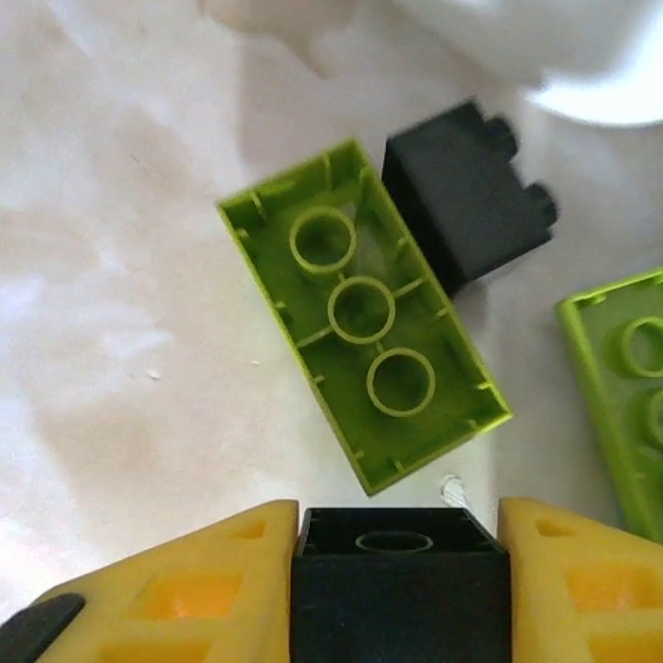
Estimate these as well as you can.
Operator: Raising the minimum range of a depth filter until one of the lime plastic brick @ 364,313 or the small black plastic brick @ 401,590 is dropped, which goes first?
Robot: the small black plastic brick
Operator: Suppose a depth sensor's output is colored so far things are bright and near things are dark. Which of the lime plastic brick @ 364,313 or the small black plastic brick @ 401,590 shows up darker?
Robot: the small black plastic brick
